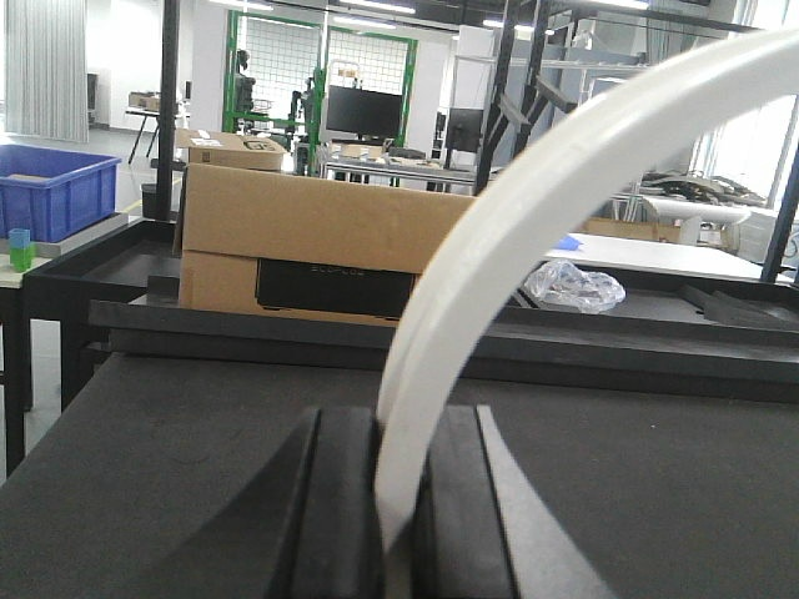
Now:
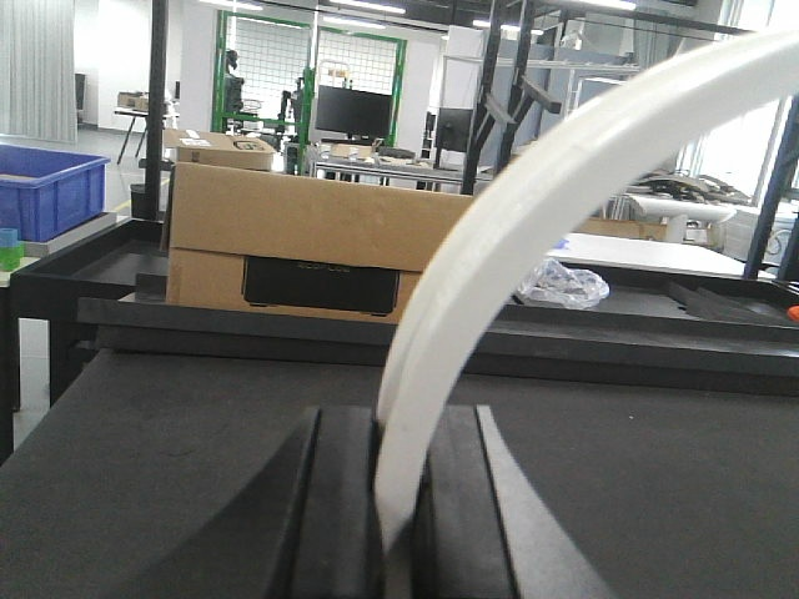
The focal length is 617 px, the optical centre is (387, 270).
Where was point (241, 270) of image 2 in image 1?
[254, 272]
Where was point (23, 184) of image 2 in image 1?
[35, 184]
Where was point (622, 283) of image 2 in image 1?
[638, 287]
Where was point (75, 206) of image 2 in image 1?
[87, 206]
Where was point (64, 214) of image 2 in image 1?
[76, 214]
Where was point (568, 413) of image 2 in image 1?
[586, 421]
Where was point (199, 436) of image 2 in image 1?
[210, 442]
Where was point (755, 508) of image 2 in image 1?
[781, 521]
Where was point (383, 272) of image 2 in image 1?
[398, 276]
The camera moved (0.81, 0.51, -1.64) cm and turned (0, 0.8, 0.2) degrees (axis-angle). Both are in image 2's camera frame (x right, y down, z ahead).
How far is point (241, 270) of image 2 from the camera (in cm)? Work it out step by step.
In image 1: (254, 272)
Lens distortion: small
With the camera's turn undone = (254, 272) rotated by (0, -0.8, -0.2) degrees = (245, 272)
Parallax in x = 245 - 241 = 4 px, too small to triangulate
Depth by eye ≈ 95.9 cm
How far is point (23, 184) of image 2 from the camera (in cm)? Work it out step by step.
In image 1: (35, 184)
Lens distortion: small
With the camera's turn undone = (35, 184) rotated by (0, -0.8, -0.2) degrees = (23, 185)
Parallax in y = 185 - 184 = 1 px, too small to triangulate
Depth by eye ≈ 142.6 cm
